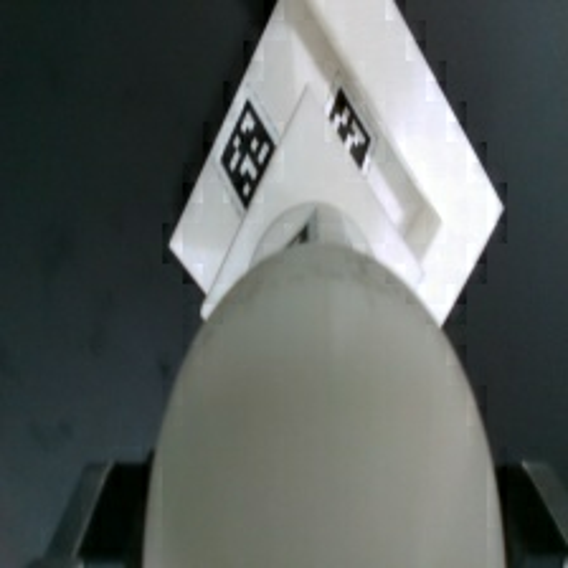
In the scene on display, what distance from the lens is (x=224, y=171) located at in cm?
18.0

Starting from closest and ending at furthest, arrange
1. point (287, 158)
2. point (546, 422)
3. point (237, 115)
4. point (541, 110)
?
point (287, 158)
point (237, 115)
point (541, 110)
point (546, 422)

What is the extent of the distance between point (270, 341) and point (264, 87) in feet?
0.389

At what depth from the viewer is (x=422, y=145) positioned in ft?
0.559

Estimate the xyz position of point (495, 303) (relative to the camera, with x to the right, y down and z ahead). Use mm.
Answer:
(113, 7, 219)

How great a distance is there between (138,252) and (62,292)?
0.039 metres

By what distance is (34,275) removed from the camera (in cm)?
19.5

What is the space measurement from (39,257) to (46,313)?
0.053 ft

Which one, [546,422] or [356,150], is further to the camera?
[546,422]

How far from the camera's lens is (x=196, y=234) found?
0.185 m

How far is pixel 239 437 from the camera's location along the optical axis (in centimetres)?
6.6

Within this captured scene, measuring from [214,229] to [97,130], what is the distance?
0.060 m

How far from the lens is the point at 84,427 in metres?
0.211

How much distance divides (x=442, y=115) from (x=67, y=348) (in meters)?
0.189

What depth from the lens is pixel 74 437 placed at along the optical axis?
212 mm

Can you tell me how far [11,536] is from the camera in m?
0.220

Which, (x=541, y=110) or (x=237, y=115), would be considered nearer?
(x=237, y=115)

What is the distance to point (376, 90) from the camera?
0.164 meters

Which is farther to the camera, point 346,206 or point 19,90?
point 19,90

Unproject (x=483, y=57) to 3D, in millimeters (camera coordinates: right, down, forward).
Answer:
(94, -60, 194)

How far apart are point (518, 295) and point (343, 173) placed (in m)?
0.137

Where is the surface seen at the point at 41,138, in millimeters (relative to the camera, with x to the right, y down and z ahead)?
(-113, -36, 184)

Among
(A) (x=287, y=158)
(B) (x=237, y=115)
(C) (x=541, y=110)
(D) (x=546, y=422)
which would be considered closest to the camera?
(A) (x=287, y=158)
